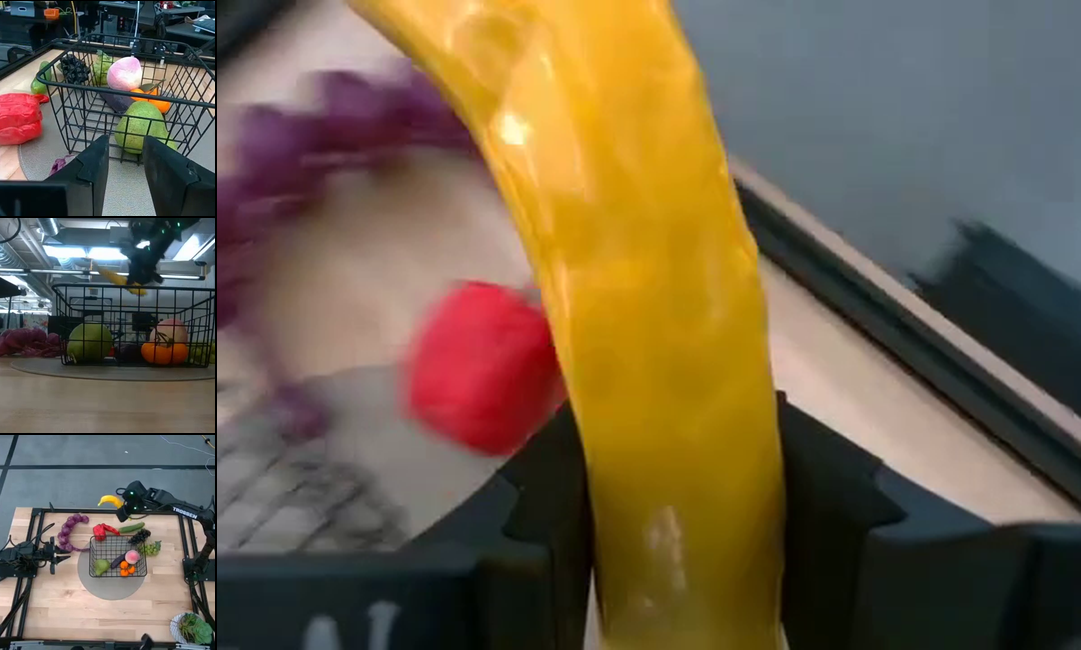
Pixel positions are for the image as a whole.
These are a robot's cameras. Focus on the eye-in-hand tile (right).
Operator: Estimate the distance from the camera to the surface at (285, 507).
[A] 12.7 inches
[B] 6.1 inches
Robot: A
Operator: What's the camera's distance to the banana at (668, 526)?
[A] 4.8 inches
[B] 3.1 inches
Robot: B
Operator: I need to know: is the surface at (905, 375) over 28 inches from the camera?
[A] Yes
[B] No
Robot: B
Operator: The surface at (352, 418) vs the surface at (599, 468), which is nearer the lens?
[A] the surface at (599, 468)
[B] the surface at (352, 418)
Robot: A
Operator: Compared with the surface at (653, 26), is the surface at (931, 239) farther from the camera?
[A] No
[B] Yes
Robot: B
